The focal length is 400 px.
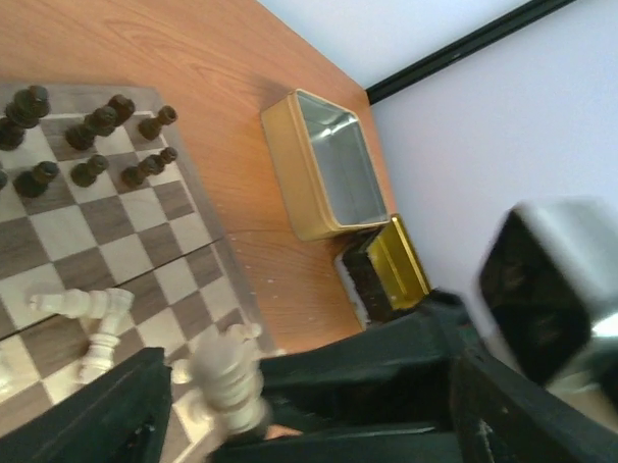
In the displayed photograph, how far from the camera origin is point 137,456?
0.262 ft

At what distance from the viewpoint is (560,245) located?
0.329 feet

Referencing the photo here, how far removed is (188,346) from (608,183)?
2.385 ft

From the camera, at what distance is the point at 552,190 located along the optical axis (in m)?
0.72

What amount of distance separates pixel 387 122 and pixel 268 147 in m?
0.50

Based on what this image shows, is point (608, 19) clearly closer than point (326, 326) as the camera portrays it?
No

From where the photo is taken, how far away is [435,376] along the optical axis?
0.14m

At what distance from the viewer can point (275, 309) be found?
1.376 ft

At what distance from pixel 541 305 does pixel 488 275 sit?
0.02 m

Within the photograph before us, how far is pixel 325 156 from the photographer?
2.043ft

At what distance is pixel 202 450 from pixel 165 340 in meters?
0.08

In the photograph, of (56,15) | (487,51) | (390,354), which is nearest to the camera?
(390,354)

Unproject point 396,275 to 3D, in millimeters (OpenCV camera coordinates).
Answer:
(150, 76, 688)

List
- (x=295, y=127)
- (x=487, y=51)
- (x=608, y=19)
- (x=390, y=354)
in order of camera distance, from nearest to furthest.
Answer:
(x=390, y=354) → (x=295, y=127) → (x=608, y=19) → (x=487, y=51)

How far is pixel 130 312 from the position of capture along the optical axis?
10.27 inches

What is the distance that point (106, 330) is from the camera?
23.3cm

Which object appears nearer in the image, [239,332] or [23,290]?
[23,290]

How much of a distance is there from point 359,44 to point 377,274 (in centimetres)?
49.3

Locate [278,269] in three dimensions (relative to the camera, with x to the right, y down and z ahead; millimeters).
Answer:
(-33, 42, 444)

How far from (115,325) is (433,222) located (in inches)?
27.74

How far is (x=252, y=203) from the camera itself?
442 millimetres

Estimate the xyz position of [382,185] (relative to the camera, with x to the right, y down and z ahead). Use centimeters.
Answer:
(14.6, -9.2, 78.9)

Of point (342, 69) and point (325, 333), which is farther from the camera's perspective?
point (342, 69)
